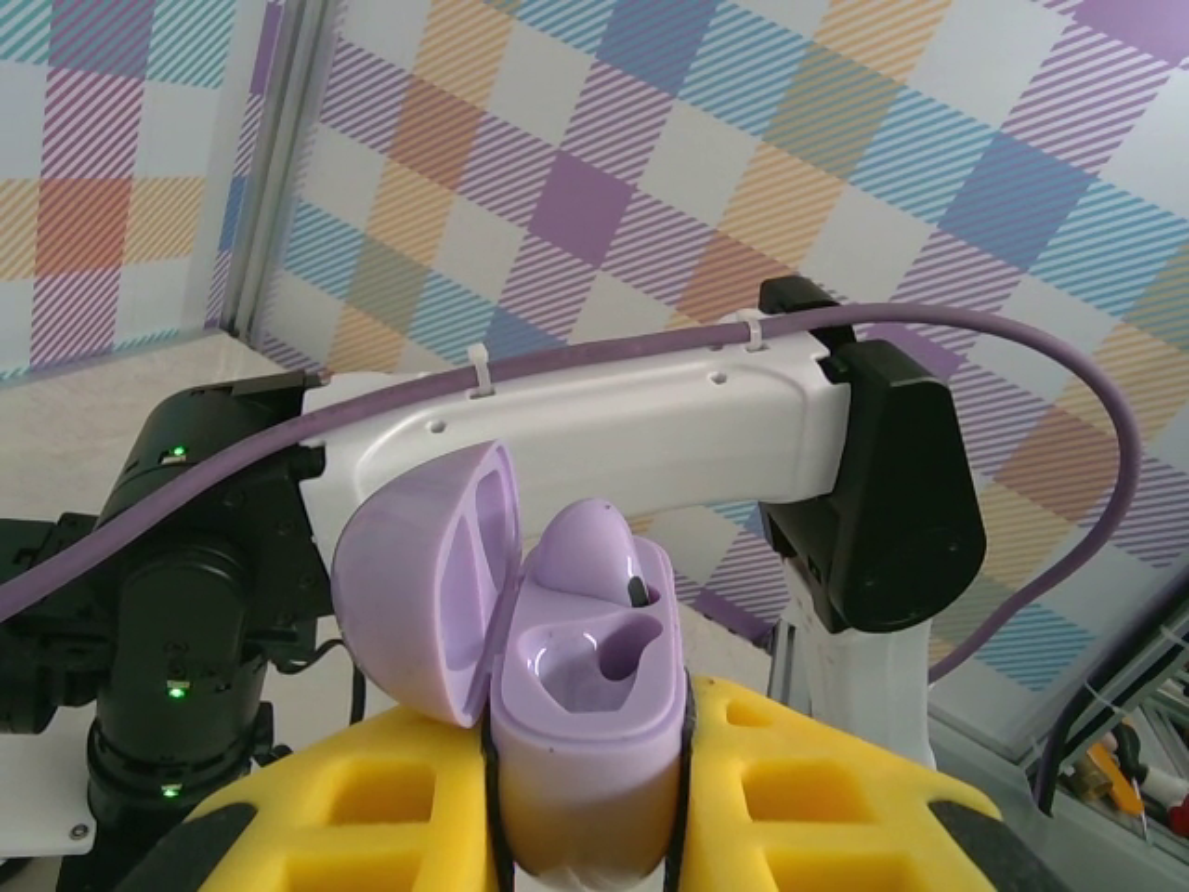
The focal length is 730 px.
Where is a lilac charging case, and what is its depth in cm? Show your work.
Pixel: (560, 642)
Edges: (404, 474), (675, 812)
Size in the image = sqrt((675 - 404)**2 + (812 - 474)**2) = 433 px
Actual size ~ 4.4 cm
Distance from the camera = focal length * actual size / size in the image = 730 * 4.4 / 433 = 7.4 cm
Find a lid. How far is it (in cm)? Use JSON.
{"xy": [428, 556], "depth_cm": 6.7}
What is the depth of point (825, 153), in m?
0.66
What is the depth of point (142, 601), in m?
0.20
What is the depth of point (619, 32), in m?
0.68
